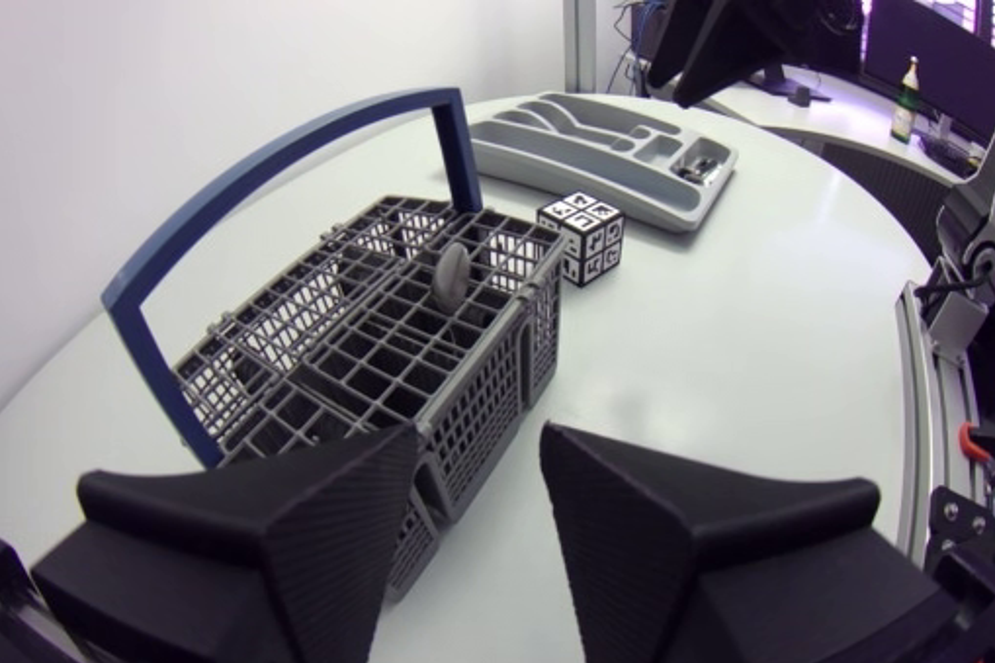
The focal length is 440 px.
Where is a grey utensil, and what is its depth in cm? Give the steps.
Position in the image: (454, 268)
Opposite edges: (446, 309), (456, 243)
Span in pixels = sqrt((456 - 446)^2 + (309 - 243)^2) = 67 px
Physical span ≈ 3.2 cm
Distance from the camera = focal length * physical span / span in pixels = 440 * 3.2 / 67 = 21.0 cm
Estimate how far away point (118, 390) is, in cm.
35.7
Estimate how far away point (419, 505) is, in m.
0.194
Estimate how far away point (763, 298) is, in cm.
37.2
